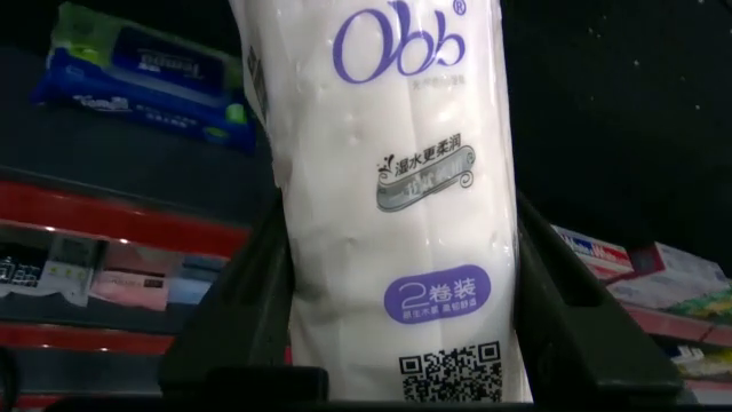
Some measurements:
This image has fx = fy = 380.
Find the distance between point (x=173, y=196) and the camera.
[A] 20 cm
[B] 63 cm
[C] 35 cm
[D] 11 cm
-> [C] 35 cm
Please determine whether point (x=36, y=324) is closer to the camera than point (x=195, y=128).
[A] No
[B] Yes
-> [A] No
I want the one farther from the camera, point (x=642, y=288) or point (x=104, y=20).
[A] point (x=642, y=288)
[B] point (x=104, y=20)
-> [A] point (x=642, y=288)
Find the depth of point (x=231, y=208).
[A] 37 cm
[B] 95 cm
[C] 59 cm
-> [A] 37 cm
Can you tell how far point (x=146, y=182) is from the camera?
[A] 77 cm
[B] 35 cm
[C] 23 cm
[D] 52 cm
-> [B] 35 cm
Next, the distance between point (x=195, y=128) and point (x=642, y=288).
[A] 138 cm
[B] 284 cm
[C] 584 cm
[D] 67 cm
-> [D] 67 cm
